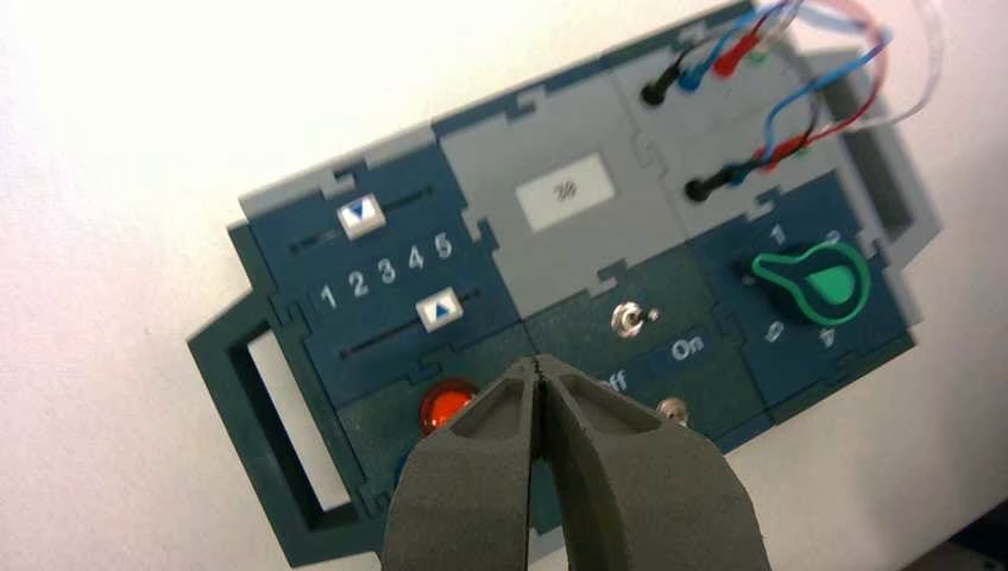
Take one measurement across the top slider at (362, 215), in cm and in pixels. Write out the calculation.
True size ≈ 1.8 cm
Edge pixels: (343, 226), (379, 207)
Size in pixels = √((379 - 343)² + (226 - 207)²) = 41 px
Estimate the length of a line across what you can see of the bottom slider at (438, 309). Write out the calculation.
True size ≈ 2.0 cm
Edge pixels: (420, 319), (458, 300)
Size in pixels = √((458 - 420)² + (319 - 300)²) = 42 px
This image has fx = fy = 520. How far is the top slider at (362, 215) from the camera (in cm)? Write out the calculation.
Distance = focal length × true size / size in pixels = 520 × 1.8 / 41 = 22.8 cm
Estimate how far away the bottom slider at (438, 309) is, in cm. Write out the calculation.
Distance = focal length × true size / size in pixels = 520 × 2.0 / 42 = 24.8 cm
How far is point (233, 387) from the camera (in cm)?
23.8
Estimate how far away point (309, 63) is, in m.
0.338
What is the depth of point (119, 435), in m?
0.309
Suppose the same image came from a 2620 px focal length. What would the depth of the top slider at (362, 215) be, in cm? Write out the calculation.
Distance = focal length × true size / size in pixels = 2620 × 1.8 / 41 = 115.0 cm
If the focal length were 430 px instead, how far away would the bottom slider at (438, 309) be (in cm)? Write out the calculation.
Distance = focal length × true size / size in pixels = 430 × 2.0 / 42 = 20.5 cm
